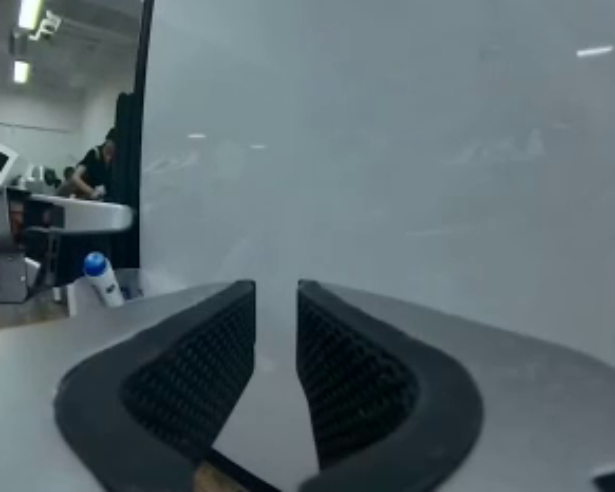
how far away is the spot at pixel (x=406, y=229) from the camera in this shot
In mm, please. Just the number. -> 153
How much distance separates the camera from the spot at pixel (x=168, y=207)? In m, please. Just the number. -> 0.26
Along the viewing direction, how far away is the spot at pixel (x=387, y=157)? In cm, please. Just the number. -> 15
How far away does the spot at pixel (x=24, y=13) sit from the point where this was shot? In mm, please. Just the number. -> 2008
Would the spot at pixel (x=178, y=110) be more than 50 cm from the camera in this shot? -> no
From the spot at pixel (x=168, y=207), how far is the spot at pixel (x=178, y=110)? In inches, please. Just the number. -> 3
